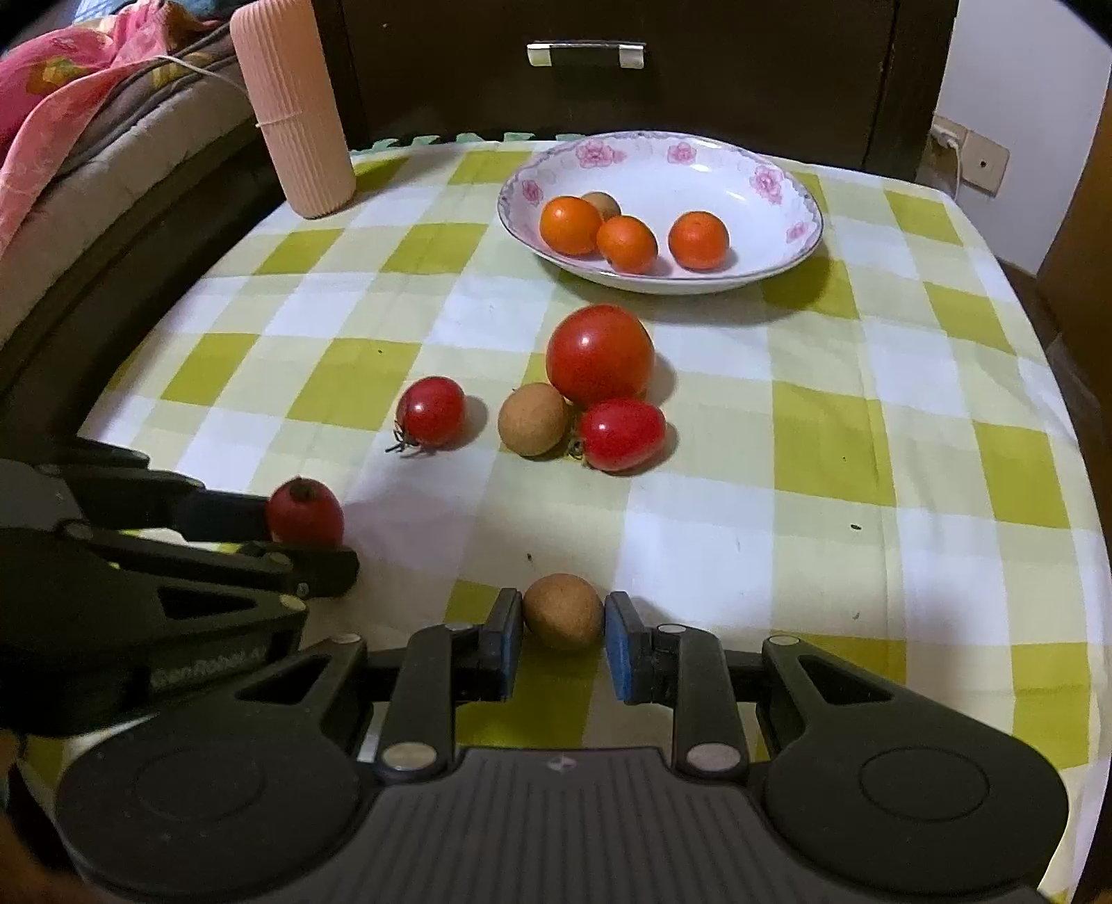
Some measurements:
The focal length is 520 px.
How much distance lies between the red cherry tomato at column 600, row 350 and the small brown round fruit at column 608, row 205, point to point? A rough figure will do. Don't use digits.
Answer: five inches
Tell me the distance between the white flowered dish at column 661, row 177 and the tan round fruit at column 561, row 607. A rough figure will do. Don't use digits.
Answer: twelve inches
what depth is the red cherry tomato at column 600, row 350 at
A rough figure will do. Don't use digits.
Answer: eight inches
